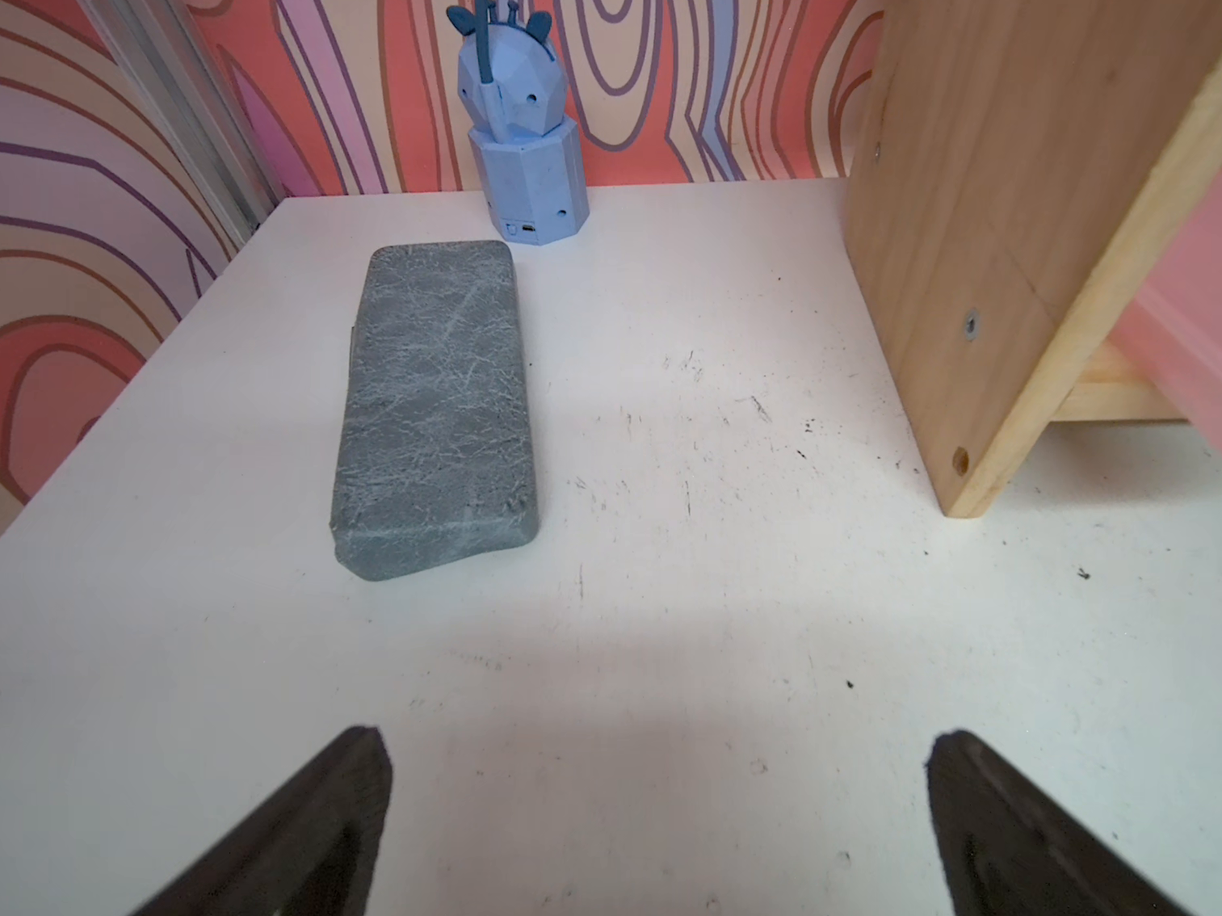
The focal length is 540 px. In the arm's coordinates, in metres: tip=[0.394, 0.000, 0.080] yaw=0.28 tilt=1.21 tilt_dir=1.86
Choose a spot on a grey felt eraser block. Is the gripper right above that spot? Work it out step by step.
Grey felt eraser block: pixel (434, 471)
Spot straight below the gripper: (678, 840)
Error right in the picture ≈ -0.083 m
Error up in the picture ≈ 0.097 m
Picture right, in the arm's axes = (cos(yaw), sin(yaw)) = (cos(0.28), sin(0.28)) = (0.961, 0.276)
Picture up, in the arm's axes = (-sin(yaw), cos(yaw)) = (-0.276, 0.961)
Move = error right × picture right + error up × picture up = -0.083 × (0.961, 0.276) + 0.097 × (-0.276, 0.961) = (-0.107, 0.070) m
Target = tip + move = (0.394, 0.000) + (-0.107, 0.070) = (0.287, 0.070) m
Distance to move = √((-0.107)² + 0.070²) = 0.128 m
Lined up (within 0.02 m)? 0.128 ≥ 0.02, so no
